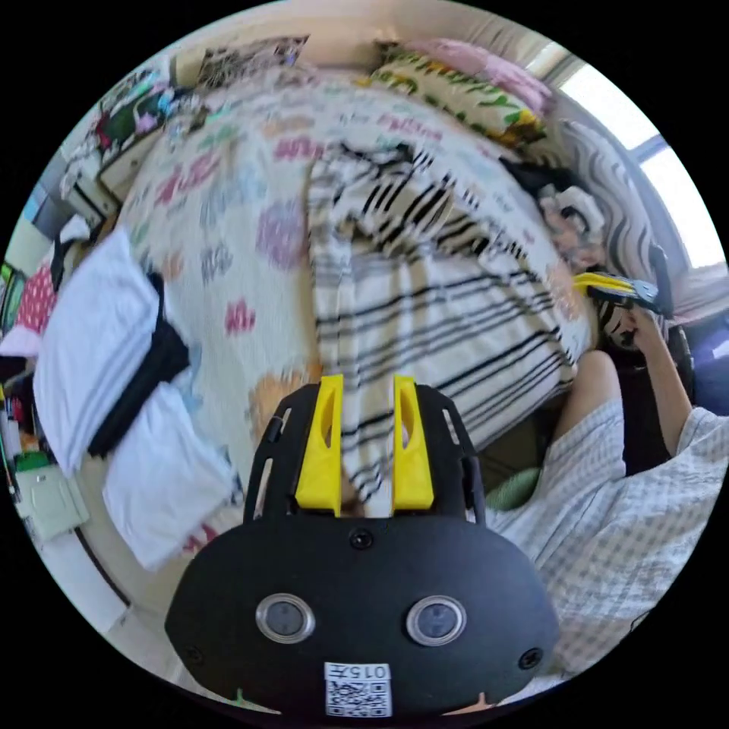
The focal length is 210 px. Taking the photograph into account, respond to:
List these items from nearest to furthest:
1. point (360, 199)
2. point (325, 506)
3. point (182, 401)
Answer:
point (325, 506)
point (182, 401)
point (360, 199)

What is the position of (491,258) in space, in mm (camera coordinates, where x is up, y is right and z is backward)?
(248, 273, -384)

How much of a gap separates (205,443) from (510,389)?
1.801ft

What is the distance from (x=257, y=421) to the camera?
28.9 centimetres

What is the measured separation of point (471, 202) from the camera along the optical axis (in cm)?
39.2

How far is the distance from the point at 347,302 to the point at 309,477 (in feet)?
0.960

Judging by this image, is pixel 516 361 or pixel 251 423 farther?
pixel 516 361

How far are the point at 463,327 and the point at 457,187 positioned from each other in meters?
0.391

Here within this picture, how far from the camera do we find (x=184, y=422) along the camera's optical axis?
0.805 ft

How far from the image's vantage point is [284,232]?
0.315 meters

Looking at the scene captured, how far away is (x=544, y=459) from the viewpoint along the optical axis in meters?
0.401

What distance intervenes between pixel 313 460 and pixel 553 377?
0.575 m

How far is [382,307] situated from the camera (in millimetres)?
331

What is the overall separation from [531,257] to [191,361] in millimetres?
796

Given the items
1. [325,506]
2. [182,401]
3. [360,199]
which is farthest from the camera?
[360,199]

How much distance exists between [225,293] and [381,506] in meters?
0.430

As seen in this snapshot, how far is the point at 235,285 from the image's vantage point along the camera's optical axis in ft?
0.972

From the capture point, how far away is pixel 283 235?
0.315 meters

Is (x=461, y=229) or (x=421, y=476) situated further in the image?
(x=461, y=229)

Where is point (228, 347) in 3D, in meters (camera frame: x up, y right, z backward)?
(0.037, -0.215, -0.290)

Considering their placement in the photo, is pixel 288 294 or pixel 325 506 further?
pixel 288 294

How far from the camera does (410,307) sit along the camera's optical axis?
339mm

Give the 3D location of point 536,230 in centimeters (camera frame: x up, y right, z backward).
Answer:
(44.7, 53.6, -45.6)
